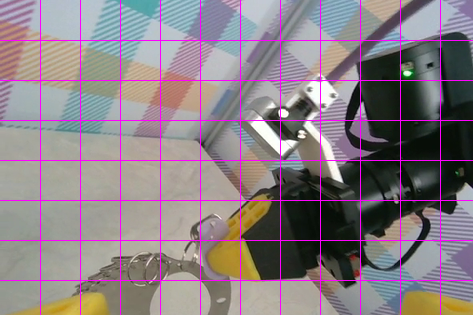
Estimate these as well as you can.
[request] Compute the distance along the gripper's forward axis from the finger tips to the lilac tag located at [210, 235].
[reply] ~121mm.
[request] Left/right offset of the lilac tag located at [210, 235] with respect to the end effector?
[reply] 30mm to the left.
